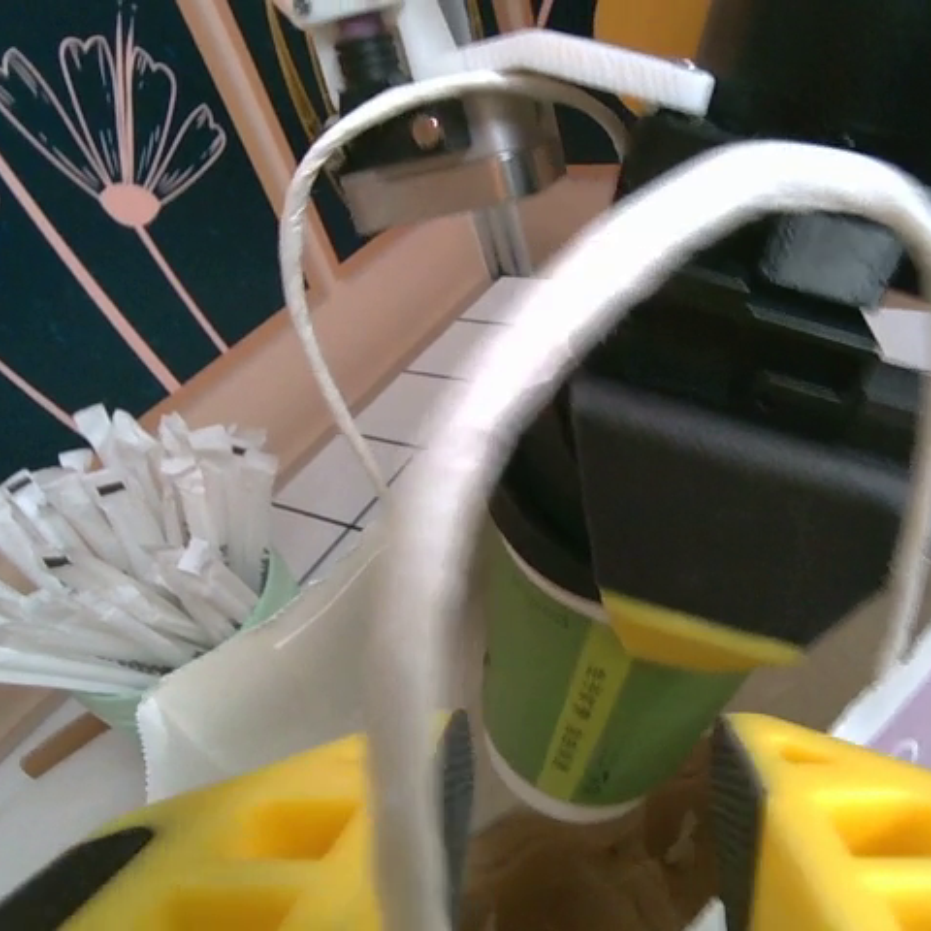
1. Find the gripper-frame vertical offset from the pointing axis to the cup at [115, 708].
16.8 cm down
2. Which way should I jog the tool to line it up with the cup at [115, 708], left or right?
left
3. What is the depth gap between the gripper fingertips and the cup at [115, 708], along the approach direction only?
approx. 18.0 cm
